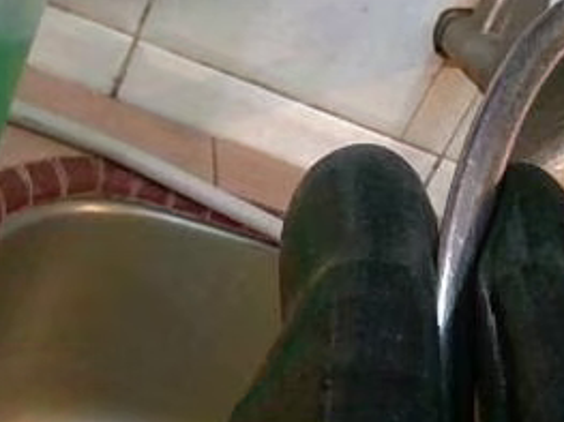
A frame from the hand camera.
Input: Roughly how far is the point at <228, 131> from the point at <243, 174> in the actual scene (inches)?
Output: 1.3 inches
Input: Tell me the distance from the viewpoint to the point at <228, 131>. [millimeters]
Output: 481 millimeters
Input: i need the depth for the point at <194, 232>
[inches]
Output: 16.2 inches
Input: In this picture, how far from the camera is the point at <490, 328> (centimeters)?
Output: 7.6 centimeters
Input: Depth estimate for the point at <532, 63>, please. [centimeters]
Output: 10.7 centimeters
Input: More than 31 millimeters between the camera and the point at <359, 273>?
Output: Yes
